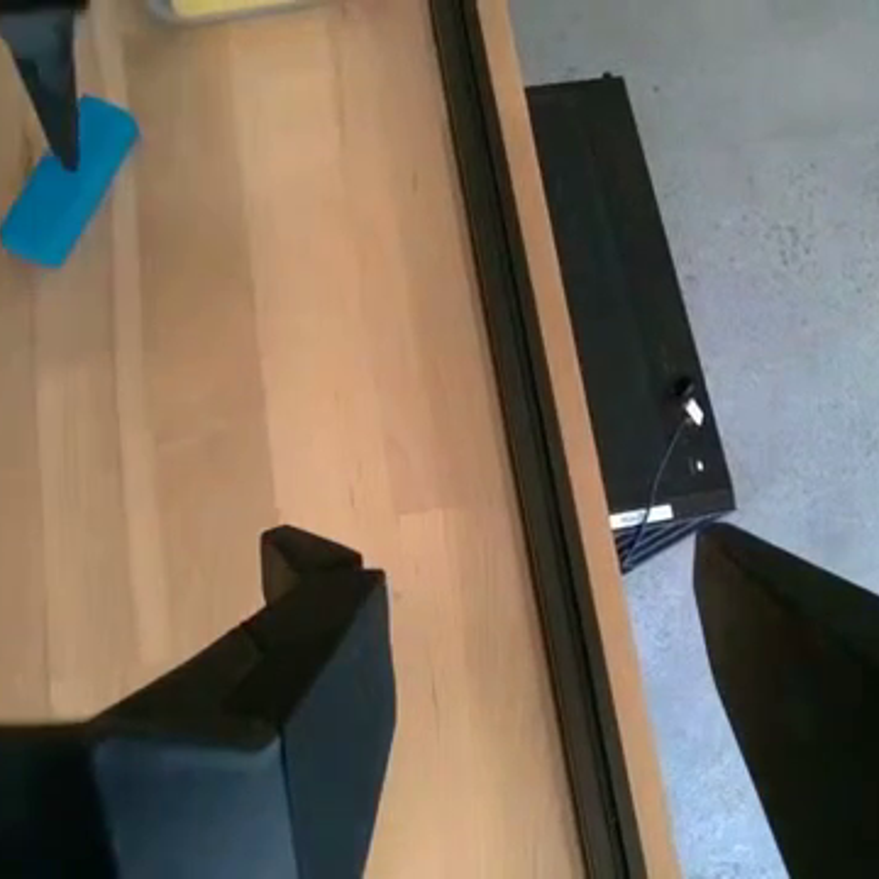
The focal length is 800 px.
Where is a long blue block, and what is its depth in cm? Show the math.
Pixel: (50, 216)
Opposite edges: (23, 257), (116, 107)
Apparent size = √((116 − 23)² + (257 − 107)²) = 176 px
Physical size ≈ 7.6 cm
Distance = focal length × physical size ÷ apparent size = 800 × 7.6 ÷ 176 = 34.5 cm
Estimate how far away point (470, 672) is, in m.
0.323
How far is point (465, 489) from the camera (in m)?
0.341
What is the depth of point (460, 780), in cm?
31.3
